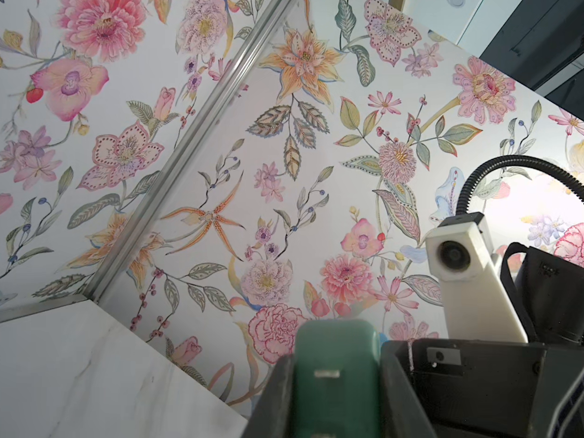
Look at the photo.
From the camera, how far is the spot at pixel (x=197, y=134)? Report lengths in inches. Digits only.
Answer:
31.4
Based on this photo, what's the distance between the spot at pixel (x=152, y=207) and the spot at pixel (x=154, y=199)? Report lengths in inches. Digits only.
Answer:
0.7
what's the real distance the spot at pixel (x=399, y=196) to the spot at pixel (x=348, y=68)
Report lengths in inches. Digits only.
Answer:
12.9
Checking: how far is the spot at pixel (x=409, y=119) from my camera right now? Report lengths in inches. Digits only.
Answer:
28.3
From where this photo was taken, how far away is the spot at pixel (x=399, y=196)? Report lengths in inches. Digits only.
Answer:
28.2
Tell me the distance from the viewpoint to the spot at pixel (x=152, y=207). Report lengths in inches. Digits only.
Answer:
32.0
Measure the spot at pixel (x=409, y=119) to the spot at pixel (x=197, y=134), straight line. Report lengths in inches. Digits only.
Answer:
20.5
